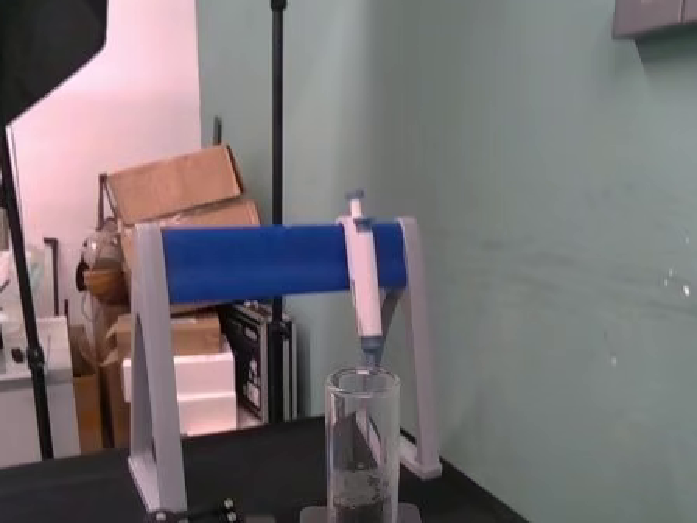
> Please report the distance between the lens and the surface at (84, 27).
around 109.6 cm
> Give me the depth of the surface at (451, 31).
around 108.7 cm
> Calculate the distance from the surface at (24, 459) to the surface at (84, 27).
around 80.4 cm
